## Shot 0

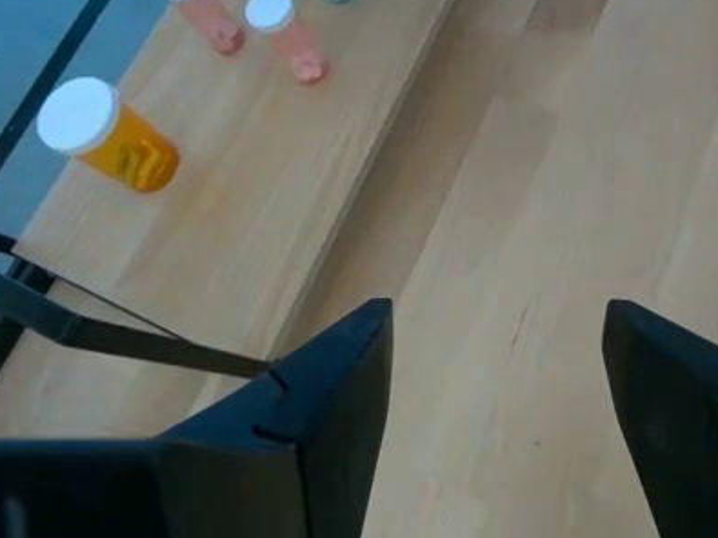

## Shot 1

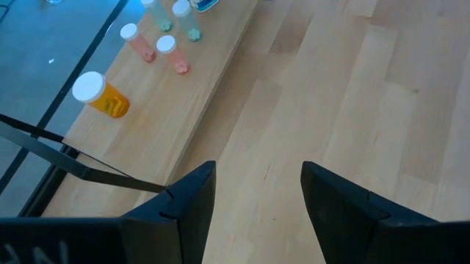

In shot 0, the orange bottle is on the left.
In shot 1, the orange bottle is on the left.
